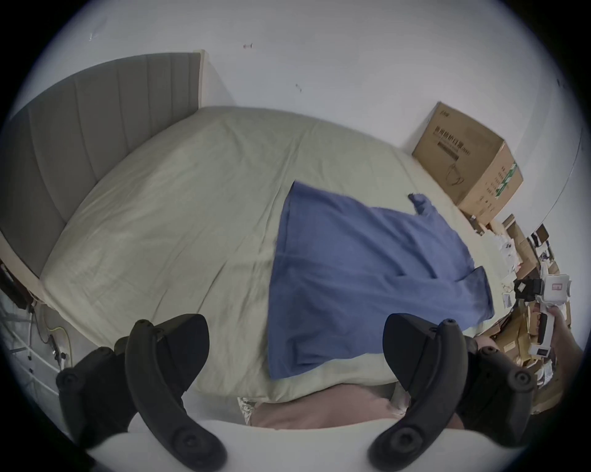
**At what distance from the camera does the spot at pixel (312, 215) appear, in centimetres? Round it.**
33 cm

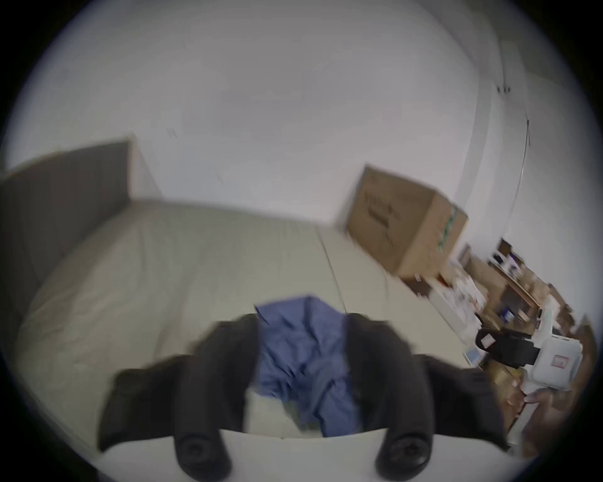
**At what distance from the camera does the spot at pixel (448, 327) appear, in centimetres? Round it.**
61 cm

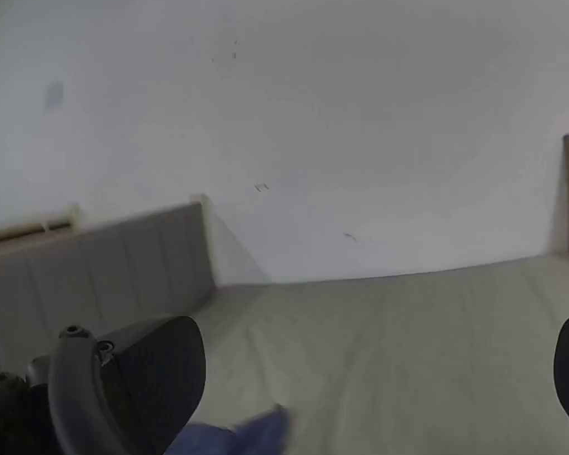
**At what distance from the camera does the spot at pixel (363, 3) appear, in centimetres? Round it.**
100 cm

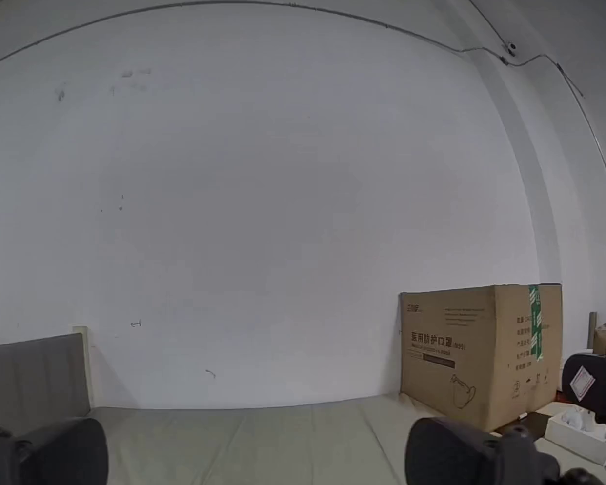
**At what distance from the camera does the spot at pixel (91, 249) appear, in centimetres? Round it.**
104 cm

